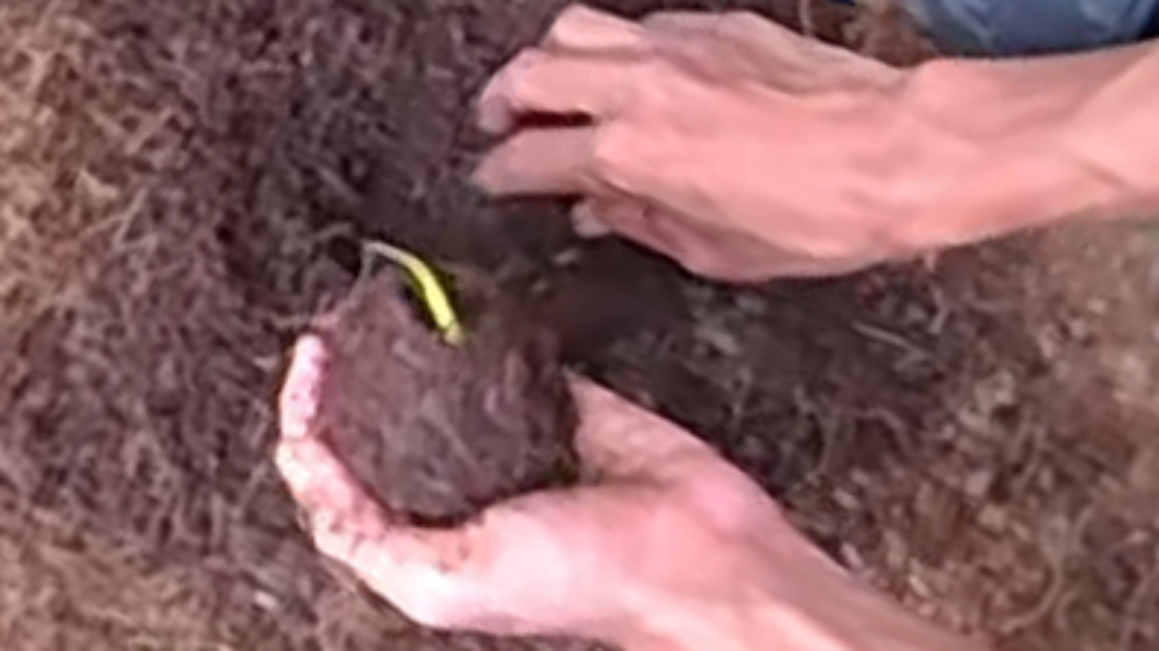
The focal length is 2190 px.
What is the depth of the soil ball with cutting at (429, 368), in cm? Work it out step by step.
Endpoints: (416, 256), (416, 525)
Physical size ≈ 6.1 cm
Apparent size = 525 - 256 = 269 px
Distance from the camera = focal length × physical size / apparent size = 2190 × 6.1 / 269 = 49.7 cm
